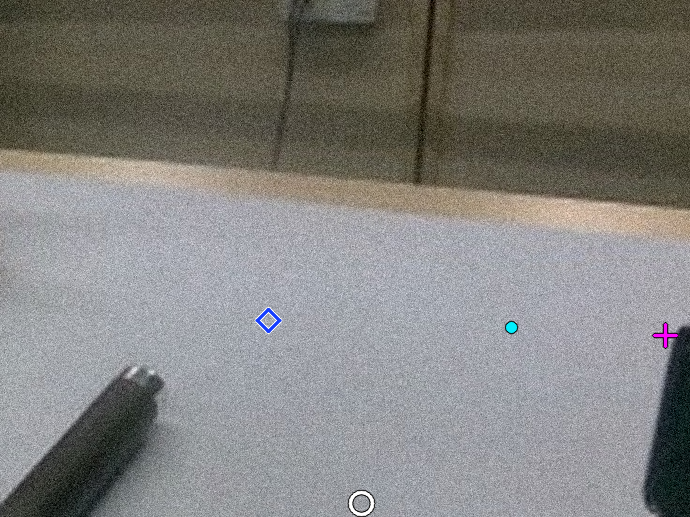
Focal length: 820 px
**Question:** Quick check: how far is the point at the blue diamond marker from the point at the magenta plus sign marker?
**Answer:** 14.8 centimeters

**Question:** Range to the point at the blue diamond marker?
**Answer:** 33.0 centimeters

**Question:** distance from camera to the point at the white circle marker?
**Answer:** 23.5 centimeters

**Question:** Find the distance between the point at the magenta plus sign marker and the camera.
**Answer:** 33.0 centimeters

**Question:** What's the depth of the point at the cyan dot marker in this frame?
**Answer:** 33.2 centimeters

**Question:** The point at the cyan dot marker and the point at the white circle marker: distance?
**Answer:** 12.1 centimeters

